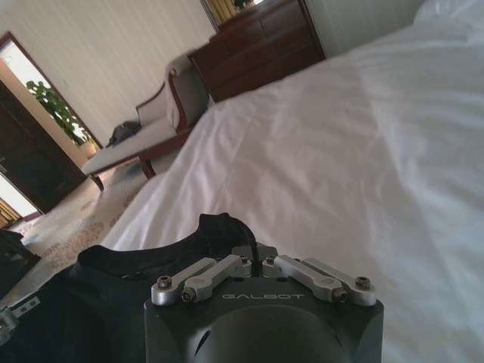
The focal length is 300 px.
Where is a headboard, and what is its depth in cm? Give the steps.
Location: (269, 41)
Opposite edges: (198, 71), (312, 22)
Apparent size = √((312 − 198)² + (71 − 22)²) = 124 px
True size ≈ 114.2 cm
Distance = focal length × true size / apparent size = 300 × 114.2 / 124 = 276.3 cm
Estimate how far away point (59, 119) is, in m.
4.794
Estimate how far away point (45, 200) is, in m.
4.284
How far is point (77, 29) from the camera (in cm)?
343.4
